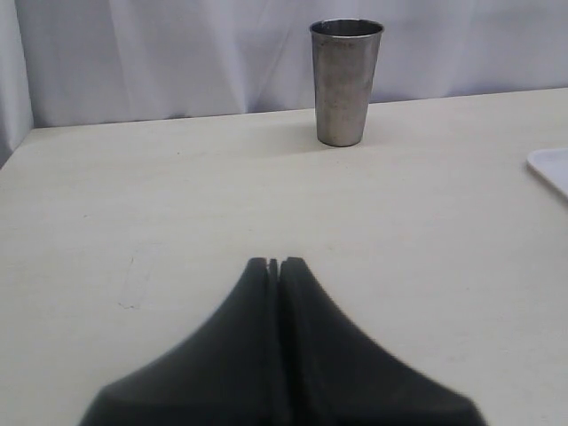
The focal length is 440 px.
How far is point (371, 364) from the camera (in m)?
0.070
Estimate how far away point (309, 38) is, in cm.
63.2
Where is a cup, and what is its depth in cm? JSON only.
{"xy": [345, 82], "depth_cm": 51.5}
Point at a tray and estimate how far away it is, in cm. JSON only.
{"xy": [552, 168], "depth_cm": 51.2}
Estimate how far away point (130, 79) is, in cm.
62.5
